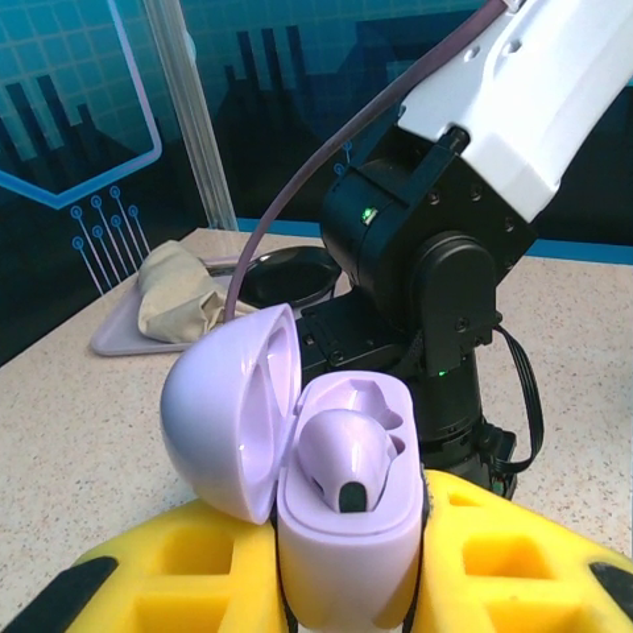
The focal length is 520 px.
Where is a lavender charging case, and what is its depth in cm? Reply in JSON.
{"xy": [236, 409], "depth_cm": 6.3}
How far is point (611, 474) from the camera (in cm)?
39.9
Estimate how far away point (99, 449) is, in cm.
49.7
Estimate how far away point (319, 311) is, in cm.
24.8
